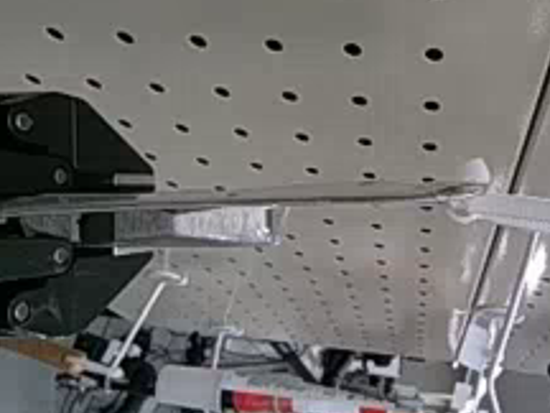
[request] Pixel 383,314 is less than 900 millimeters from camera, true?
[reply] yes
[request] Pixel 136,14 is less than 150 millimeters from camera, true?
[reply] no
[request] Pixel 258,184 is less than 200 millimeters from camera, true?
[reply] no
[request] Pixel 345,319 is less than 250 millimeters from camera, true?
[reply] no
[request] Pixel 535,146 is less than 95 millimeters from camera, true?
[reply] no
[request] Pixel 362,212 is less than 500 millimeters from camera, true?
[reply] yes
